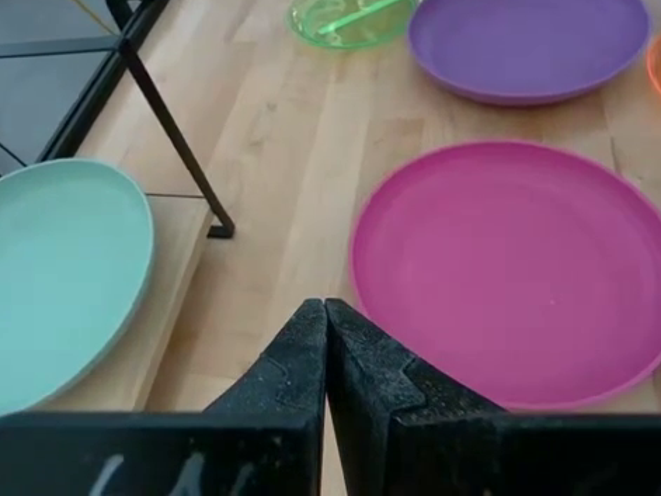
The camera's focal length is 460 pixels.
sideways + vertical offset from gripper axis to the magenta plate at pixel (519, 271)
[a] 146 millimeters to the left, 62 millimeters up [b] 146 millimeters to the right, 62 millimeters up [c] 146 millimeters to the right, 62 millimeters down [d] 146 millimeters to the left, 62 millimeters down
c
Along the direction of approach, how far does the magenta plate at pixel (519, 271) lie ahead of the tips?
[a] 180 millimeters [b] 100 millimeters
a
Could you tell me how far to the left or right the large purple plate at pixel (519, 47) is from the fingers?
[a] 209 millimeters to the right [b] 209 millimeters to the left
a
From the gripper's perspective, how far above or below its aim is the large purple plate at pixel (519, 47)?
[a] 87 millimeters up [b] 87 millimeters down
a
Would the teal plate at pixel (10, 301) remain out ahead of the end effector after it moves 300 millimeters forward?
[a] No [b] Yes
a
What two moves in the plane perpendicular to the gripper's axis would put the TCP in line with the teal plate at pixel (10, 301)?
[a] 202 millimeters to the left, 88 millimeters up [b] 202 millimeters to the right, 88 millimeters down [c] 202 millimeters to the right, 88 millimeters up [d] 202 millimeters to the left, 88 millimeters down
d
